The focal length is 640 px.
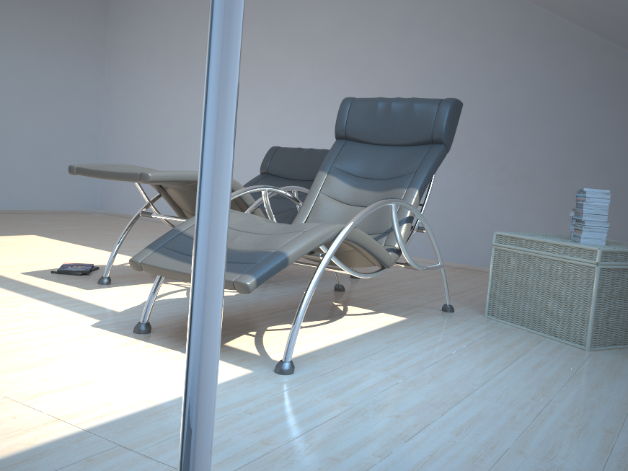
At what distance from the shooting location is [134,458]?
1.61 meters

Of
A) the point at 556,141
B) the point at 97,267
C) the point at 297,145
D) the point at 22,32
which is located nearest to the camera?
the point at 97,267

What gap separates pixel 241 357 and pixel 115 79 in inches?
270

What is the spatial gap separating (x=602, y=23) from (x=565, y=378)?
10.4 ft

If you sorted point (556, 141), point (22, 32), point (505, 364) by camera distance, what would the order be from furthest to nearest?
point (22, 32) → point (556, 141) → point (505, 364)

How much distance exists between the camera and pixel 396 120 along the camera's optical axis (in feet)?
12.2

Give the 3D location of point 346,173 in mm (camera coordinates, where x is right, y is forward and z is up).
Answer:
(188, 3707, 360)

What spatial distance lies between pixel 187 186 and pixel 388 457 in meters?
2.24

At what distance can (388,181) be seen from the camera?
355cm

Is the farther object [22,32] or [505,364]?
[22,32]

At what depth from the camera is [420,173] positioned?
3442 millimetres

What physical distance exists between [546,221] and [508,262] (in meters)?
2.19

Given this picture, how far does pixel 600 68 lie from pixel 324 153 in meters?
2.52

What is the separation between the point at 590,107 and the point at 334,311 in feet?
10.6

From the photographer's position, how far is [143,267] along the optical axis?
8.40ft

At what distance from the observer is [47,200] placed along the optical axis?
8.06 m

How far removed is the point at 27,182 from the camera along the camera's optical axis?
25.6ft

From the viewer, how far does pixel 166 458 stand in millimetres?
1620

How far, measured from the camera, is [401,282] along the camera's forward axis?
485 cm

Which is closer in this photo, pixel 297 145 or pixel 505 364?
pixel 505 364

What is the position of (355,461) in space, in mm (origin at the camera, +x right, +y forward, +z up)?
(109, 1686, -597)

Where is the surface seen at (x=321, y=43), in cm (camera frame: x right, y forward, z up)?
(8, 676, 203)
